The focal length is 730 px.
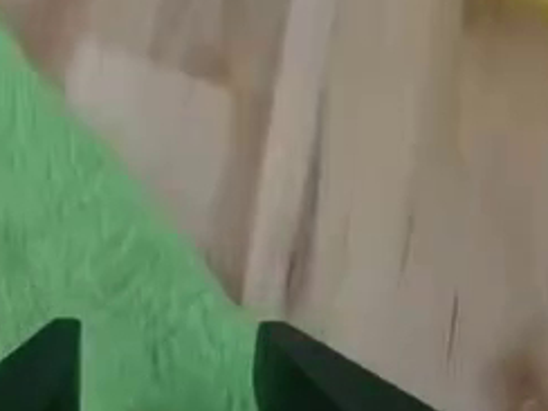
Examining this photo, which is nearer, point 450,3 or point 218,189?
point 218,189

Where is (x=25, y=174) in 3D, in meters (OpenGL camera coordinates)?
(-0.045, 0.006, -0.128)

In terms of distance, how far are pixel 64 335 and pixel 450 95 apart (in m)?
0.114

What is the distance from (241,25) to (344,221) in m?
0.047

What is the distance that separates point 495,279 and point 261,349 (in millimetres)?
77

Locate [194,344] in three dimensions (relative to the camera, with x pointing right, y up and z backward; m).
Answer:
(-0.014, -0.025, -0.129)

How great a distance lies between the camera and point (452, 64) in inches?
7.09

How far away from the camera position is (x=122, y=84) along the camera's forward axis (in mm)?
143

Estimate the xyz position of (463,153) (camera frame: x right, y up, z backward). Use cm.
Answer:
(4.0, 1.1, -17.2)

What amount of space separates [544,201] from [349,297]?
56 mm

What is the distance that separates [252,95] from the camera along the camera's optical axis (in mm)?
155

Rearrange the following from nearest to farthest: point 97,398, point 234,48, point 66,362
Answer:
1. point 66,362
2. point 97,398
3. point 234,48

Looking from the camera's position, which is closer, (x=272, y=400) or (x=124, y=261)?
(x=272, y=400)

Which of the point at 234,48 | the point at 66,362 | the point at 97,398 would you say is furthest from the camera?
the point at 234,48

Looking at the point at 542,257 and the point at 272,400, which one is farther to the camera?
the point at 542,257

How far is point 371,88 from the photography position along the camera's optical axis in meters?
0.168

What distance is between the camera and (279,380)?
9.4cm

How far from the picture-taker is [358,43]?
17.1 cm

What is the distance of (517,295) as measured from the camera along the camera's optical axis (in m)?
0.164

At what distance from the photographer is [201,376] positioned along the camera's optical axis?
0.128 meters

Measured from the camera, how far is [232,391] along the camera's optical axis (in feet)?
0.423

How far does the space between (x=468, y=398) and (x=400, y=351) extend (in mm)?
16
